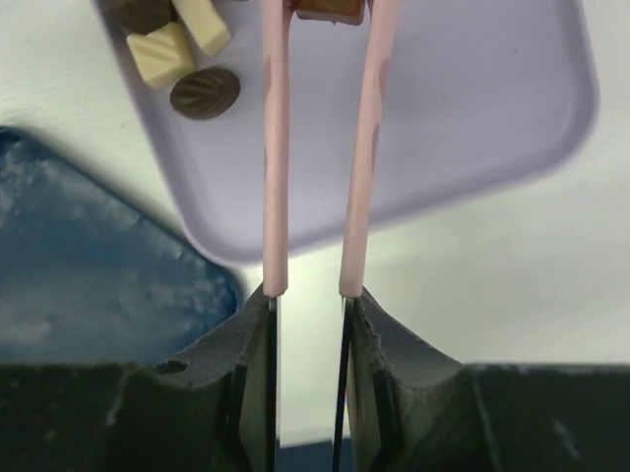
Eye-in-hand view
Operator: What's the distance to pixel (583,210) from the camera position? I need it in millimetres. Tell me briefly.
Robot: Pixel (583,210) is at a depth of 227 millimetres.
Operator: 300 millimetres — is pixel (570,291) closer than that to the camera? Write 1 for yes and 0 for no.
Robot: 1
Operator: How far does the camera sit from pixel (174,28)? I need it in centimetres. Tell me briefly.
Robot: The camera sees pixel (174,28) at a depth of 21.0 centimetres.
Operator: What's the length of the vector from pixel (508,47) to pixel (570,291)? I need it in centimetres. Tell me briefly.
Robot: The real-world distance between pixel (508,47) and pixel (570,291) is approximately 13.6 centimetres.
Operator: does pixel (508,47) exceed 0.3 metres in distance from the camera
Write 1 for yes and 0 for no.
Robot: 0
